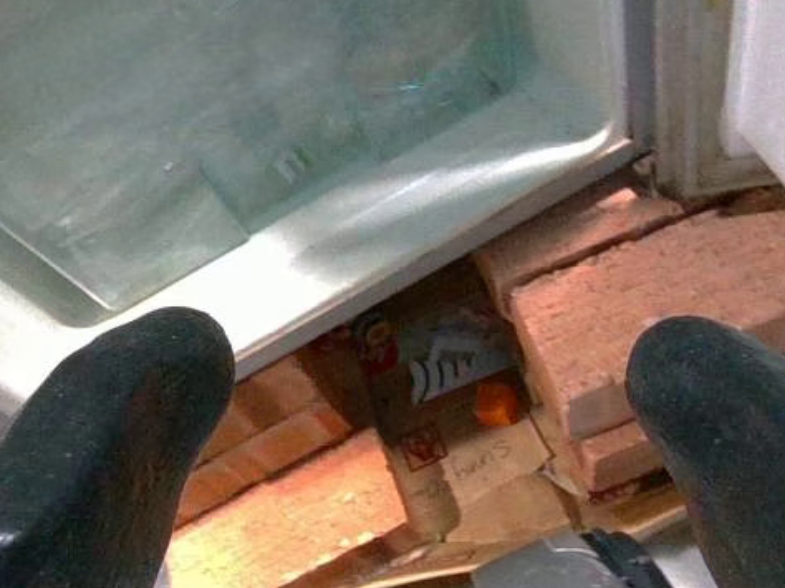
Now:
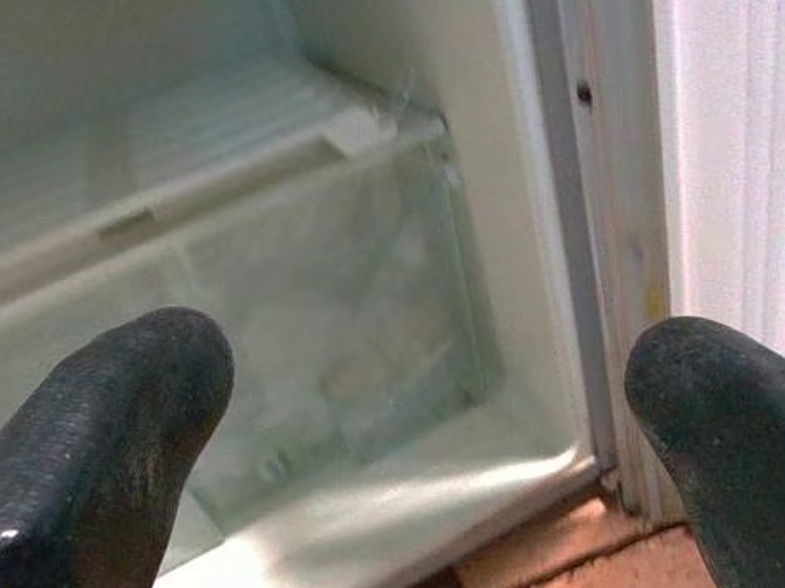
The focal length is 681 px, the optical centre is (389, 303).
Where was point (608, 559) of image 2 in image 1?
[635, 242]
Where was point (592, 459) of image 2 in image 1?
[626, 142]
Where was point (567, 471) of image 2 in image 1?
[599, 153]
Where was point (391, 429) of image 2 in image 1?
[413, 122]
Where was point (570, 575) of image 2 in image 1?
[595, 258]
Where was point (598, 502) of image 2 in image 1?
[629, 191]
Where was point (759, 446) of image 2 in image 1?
on the gripper
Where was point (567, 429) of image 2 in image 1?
[602, 111]
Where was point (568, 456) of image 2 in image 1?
[601, 137]
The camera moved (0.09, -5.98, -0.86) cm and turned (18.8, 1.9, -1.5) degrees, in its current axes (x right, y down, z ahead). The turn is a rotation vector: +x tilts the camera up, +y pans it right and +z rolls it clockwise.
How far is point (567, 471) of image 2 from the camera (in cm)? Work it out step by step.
In image 1: (599, 153)
Lens distortion: small
Without the rotation = (599, 153) rotated by (-18.8, -1.9, 1.5) degrees = (572, 385)
Shift in y = 385 - 471 = -86 px
Pixels from centre = 385 - 303 = 82 px
Depth = (focal length · move down - pixels from centre · move ahead) / shift = (681 · (-5.98) - 82 · (-0.86)) / (-86) = (-4072.38 - (-70.52)) / (-86) = -4001.86 / (-86) = 46.5 cm
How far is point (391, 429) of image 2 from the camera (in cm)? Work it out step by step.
In image 1: (413, 122)
Lens distortion: small
Without the rotation = (413, 122) rotated by (-18.8, -1.9, 1.5) degrees = (392, 350)
Shift in y = 350 - 429 = -79 px
Pixels from centre = 350 - 303 = 47 px
Depth = (focal length · move down - pixels from centre · move ahead) / shift = (681 · (-5.98) - 47 · (-0.86)) / (-79) = (-4072.38 - (-40.42)) / (-79) = -4031.96 / (-79) = 51.0 cm
